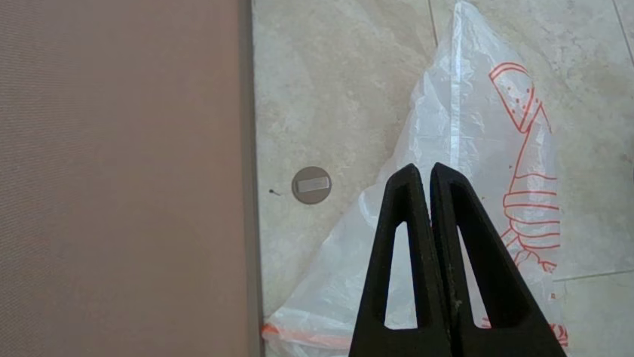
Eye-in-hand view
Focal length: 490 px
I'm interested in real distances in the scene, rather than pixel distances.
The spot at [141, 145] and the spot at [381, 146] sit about 40.3 centimeters from each other.
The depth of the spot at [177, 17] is 52.7 centimeters.
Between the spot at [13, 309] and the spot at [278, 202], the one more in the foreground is the spot at [13, 309].
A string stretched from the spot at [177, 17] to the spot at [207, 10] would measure 11.2 centimeters.
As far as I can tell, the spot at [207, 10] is 63.0 centimeters from the camera.
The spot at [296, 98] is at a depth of 79.6 centimeters.
